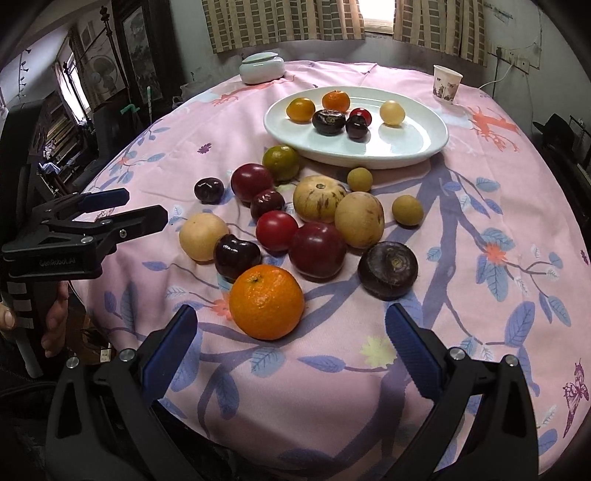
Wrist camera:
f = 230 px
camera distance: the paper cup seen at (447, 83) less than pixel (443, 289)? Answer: no
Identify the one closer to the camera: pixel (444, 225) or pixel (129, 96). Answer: pixel (444, 225)
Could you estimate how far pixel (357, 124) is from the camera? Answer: 24.7 centimetres
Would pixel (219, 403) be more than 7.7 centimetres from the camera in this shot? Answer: yes
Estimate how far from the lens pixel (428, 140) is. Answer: 24.3 centimetres
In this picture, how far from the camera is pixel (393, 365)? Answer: 11.5 centimetres
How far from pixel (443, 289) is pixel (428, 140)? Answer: 21.0 centimetres
